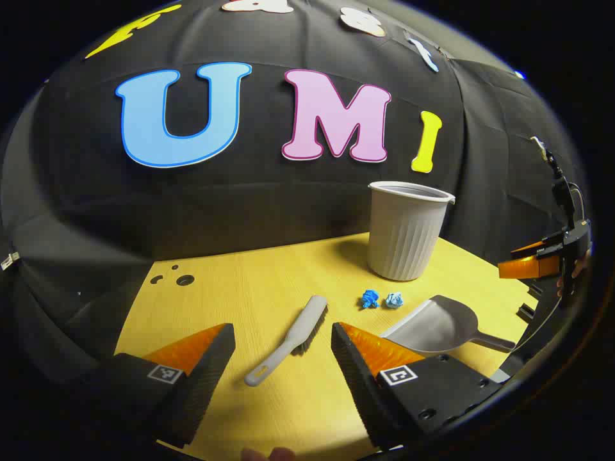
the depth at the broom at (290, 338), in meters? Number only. 0.293
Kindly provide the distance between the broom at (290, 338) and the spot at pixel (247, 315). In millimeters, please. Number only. 148
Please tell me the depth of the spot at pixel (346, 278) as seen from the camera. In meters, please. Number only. 0.548
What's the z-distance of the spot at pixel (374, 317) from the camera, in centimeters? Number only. 40.4
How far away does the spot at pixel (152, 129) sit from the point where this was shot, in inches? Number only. 12.6
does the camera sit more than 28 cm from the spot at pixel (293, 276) Yes
